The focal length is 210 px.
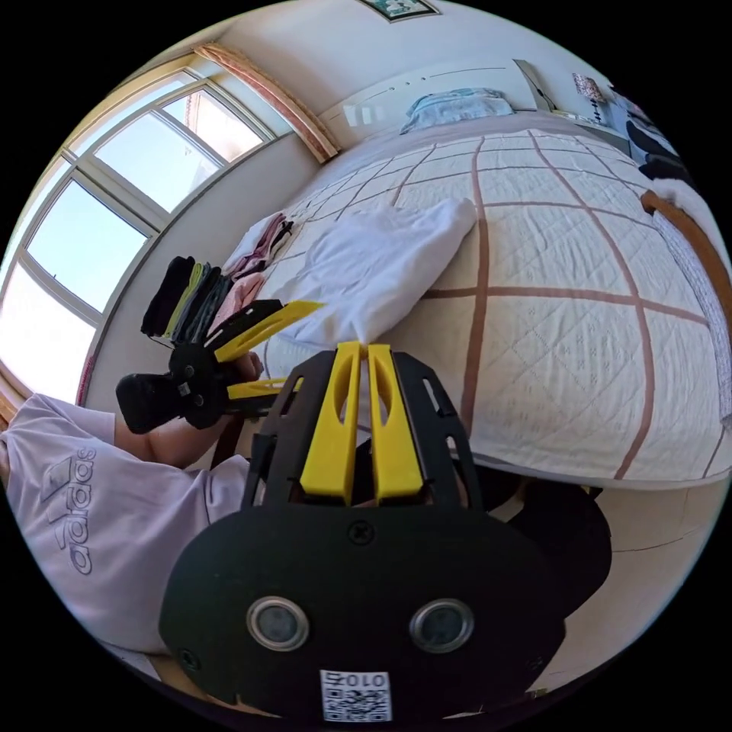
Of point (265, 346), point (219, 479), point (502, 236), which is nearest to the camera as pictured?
point (502, 236)

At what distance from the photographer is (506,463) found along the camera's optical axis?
0.593ft

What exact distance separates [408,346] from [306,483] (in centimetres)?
19.1

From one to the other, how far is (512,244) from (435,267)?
10.9cm

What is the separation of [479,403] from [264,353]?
1.232 feet

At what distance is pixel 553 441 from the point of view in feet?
0.471

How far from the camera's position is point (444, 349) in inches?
8.07

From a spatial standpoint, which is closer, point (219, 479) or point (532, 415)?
point (532, 415)

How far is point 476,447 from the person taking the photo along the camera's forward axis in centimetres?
19.7

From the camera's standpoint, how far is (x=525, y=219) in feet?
0.643

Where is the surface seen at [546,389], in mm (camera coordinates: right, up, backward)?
(153, -13, -144)

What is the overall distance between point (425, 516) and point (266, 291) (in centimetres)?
58.9

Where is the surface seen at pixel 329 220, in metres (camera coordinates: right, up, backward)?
(-0.106, 0.436, -0.514)

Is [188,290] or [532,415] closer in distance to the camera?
[532,415]

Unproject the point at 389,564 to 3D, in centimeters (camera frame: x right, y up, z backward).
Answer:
(0.5, -4.5, -3.9)

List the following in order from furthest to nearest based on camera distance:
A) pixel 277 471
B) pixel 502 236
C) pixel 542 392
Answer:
pixel 502 236 → pixel 542 392 → pixel 277 471

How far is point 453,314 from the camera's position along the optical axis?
0.688 ft

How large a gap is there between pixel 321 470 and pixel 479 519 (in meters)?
0.050

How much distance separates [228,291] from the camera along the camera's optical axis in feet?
2.530

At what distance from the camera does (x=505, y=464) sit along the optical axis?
0.182m

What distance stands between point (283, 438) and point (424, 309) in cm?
20.9

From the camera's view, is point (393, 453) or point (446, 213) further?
point (446, 213)

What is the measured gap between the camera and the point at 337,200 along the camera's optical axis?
1.930ft
